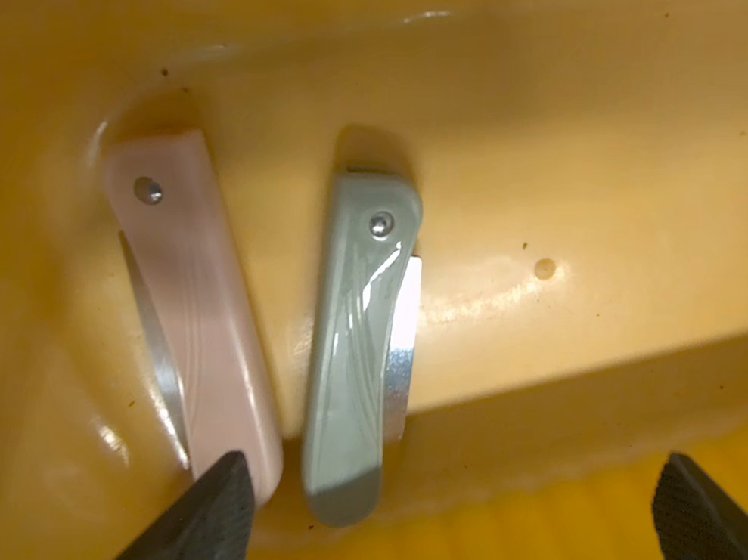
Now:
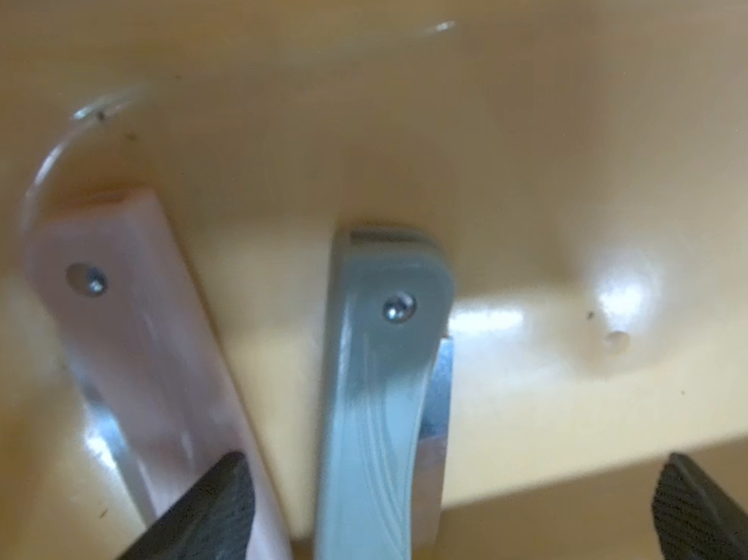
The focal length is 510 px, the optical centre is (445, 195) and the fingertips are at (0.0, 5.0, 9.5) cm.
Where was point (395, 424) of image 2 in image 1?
[374, 322]
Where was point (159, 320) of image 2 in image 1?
[197, 229]
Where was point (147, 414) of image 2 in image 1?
[181, 308]
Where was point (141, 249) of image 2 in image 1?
[188, 172]
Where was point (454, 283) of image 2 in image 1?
[422, 209]
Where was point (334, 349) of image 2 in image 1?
[329, 259]
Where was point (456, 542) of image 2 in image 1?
[419, 442]
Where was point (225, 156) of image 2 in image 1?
[253, 106]
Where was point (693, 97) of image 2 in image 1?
[595, 78]
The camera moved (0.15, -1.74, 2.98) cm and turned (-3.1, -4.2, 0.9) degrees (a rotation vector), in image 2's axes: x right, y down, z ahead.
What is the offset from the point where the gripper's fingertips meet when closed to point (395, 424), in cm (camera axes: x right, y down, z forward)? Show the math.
Same point in image 1: (374, 322)
Lens distortion: small
Without the rotation = (374, 322) rotated by (3.1, 4.2, -0.9) degrees = (414, 293)
Disparity in y = 293 − 424 = -131 px
Pixels from centre = 293 − 195 = 98 px
Depth = (focal length × move down − pixels from centre × move ahead) / disparity = (510 × (-1.74) − 98 × 2.98) / (-131) = (-887.4 − 292.04) / (-131) = -1179.44 / (-131) = 9.0 cm
Right of the camera ≈ -0.9 cm
Down from the camera ≈ 3.8 cm
Offset = (right, down, depth) − fingertips = (-0.9, 3.8, 9.0) − (0.0, 5.0, 9.5) = (-0.9, -1.2, -0.5) cm
Between the fingers? maybe
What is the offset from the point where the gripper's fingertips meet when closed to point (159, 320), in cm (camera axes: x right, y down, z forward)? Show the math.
Same point in image 1: (197, 229)
Lens distortion: small
Without the rotation = (197, 229) rotated by (3.1, 4.2, -0.9) degrees = (243, 204)
Disparity in y = 204 − 320 = -116 px
Pixels from centre = 204 − 195 = 9 px
Depth = (focal length × move down − pixels from centre × move ahead) / disparity = (510 × (-1.74) − 9 × 2.98) / (-116) = (-887.4 − 26.82) / (-116) = -914.22 / (-116) = 7.9 cm
Right of the camera ≈ -4.5 cm
Down from the camera ≈ 1.8 cm
Offset = (right, down, depth) − fingertips = (-4.5, 1.8, 7.9) − (0.0, 5.0, 9.5) = (-4.5, -3.2, -1.6) cm
Between the fingers? no
